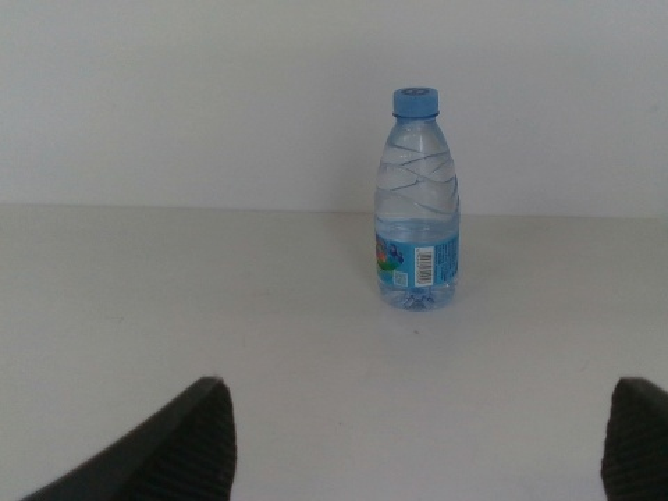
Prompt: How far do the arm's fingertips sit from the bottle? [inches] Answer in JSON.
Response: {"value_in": 13.5}

